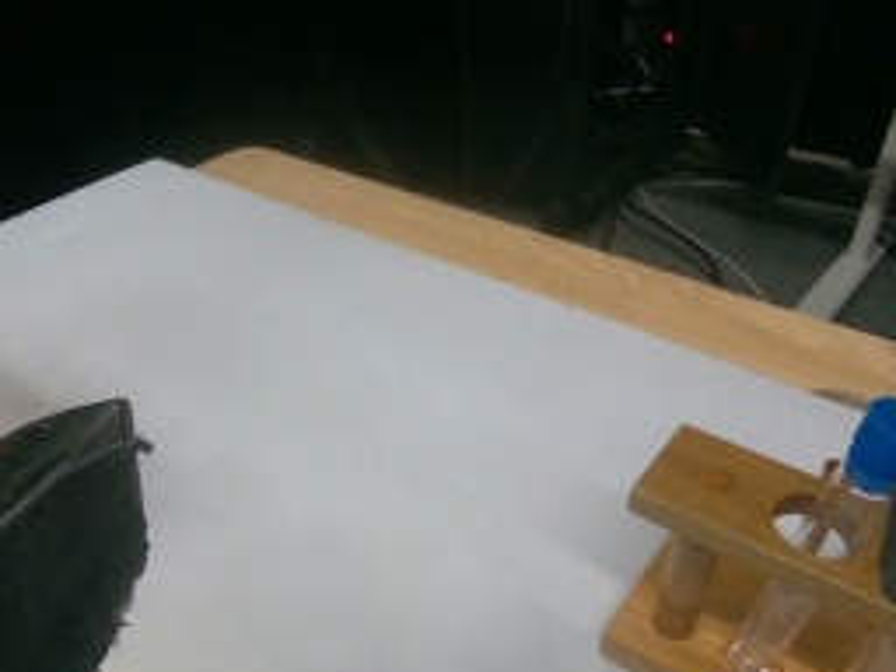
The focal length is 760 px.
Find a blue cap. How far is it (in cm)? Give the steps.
Location: (883, 432)
Edge pixels: (864, 491), (893, 397)
Apparent span = √((893 - 864)² + (491 - 397)²) = 98 px
True span ≈ 2.3 cm
Distance from the camera = focal length × true span / apparent span = 760 × 2.3 / 98 = 17.8 cm
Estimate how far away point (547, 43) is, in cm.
149.2
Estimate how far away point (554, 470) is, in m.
0.34
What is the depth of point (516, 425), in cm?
36.1
